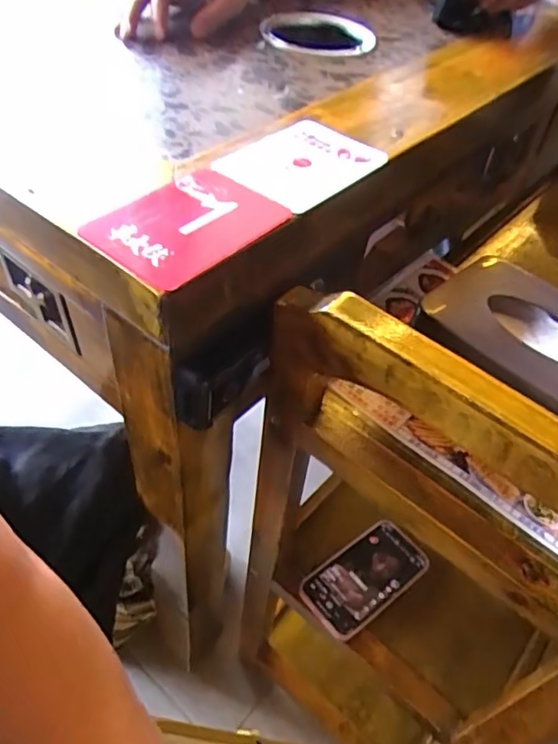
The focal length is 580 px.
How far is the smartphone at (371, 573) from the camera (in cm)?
63.2
